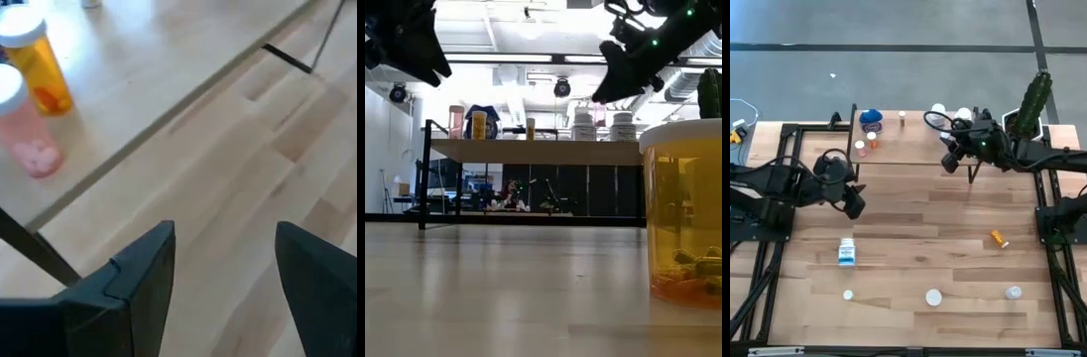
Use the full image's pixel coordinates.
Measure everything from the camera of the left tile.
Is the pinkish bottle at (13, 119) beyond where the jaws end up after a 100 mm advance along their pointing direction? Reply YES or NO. NO
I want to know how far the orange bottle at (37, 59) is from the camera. 171 mm
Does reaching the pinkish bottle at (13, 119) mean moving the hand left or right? left
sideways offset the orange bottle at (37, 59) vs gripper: left: 99 mm
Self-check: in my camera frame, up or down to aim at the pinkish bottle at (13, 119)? up
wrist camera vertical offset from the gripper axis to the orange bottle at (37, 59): up: 58 mm
